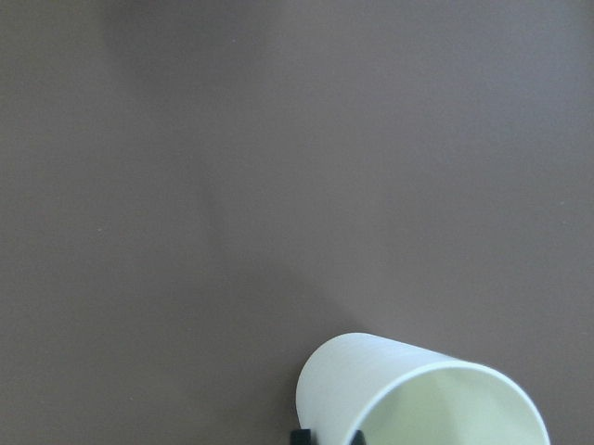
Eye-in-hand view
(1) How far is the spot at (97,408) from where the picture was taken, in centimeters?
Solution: It's 20.5 centimeters away.
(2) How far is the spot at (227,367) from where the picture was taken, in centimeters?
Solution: It's 21.1 centimeters away.
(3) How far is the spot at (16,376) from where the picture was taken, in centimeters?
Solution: It's 20.2 centimeters away.
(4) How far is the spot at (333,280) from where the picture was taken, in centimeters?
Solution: It's 21.6 centimeters away.
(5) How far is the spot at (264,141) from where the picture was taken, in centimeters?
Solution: It's 21.3 centimeters away.
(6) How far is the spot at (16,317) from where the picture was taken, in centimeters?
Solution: It's 20.2 centimeters away.
